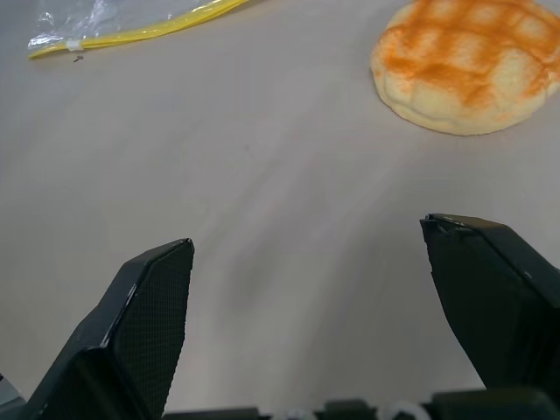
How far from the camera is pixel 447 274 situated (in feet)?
0.28

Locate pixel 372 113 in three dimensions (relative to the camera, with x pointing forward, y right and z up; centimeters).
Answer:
(18.3, 5.1, 5.1)

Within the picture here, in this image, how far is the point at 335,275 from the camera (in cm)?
14.3

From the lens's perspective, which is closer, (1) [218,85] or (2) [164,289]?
(2) [164,289]

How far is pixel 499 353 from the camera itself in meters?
0.07

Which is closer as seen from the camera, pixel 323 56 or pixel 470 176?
pixel 470 176

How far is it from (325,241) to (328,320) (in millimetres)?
34

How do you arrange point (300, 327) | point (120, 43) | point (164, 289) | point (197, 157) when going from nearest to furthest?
point (164, 289)
point (300, 327)
point (197, 157)
point (120, 43)

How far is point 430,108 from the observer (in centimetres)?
16.7

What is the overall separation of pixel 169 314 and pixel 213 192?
10.0cm

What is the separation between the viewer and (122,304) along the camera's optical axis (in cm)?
6.5

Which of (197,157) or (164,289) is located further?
(197,157)

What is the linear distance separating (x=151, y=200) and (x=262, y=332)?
9.0cm

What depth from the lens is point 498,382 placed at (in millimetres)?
68

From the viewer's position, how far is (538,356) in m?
0.06

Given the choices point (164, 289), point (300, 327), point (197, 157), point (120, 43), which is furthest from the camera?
point (120, 43)

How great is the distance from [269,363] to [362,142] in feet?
0.37

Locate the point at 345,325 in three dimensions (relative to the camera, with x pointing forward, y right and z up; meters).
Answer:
(0.131, 0.027, -0.044)

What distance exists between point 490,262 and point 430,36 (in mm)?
137

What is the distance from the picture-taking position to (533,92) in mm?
156

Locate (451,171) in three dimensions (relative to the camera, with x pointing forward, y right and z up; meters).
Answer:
(0.156, 0.080, 0.017)

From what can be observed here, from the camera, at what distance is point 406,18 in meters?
0.17

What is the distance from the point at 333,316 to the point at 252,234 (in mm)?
51
